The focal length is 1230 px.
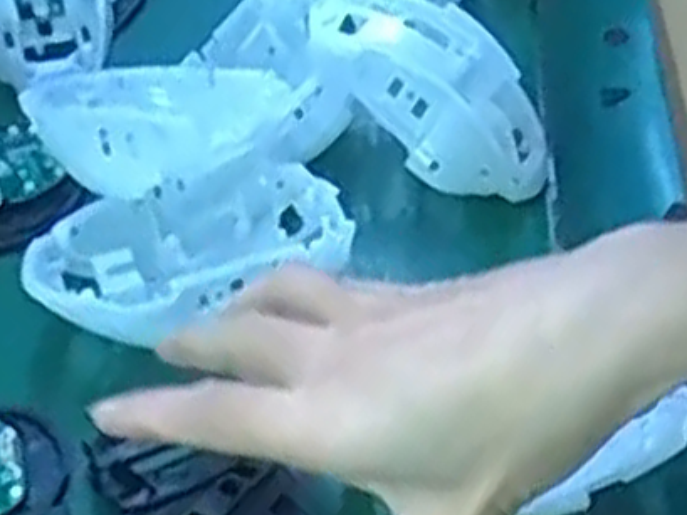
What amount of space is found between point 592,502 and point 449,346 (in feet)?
0.38

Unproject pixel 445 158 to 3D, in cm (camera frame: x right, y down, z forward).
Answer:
(4.0, -3.9, 47.7)

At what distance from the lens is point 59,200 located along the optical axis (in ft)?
1.61

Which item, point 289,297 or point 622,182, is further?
point 622,182

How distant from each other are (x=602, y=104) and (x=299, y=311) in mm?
226

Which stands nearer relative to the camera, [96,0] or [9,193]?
[9,193]

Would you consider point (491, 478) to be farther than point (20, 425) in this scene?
No

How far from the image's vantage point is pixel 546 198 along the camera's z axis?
494 millimetres

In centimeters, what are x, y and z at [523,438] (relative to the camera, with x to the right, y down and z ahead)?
(4.3, 4.3, 29.2)

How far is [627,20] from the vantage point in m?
0.57

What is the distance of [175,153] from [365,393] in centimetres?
15.9

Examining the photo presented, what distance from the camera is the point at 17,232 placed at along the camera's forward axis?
0.49m

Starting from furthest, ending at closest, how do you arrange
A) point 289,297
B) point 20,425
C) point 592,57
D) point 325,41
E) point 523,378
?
point 592,57, point 325,41, point 20,425, point 289,297, point 523,378

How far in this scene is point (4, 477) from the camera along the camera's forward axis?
0.41 meters

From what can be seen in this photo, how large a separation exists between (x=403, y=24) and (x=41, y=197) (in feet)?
0.52

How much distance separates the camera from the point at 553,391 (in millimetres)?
286

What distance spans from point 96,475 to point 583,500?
0.15 m

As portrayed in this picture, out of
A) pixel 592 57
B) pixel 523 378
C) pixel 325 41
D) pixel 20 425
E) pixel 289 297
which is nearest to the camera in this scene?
pixel 523 378

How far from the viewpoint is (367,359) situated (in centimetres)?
31.5

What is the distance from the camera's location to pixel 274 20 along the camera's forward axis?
524 mm

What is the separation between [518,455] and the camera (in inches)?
11.60

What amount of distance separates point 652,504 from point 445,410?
12.7 centimetres

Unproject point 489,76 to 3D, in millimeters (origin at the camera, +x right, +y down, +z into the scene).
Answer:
(58, -71, 482)
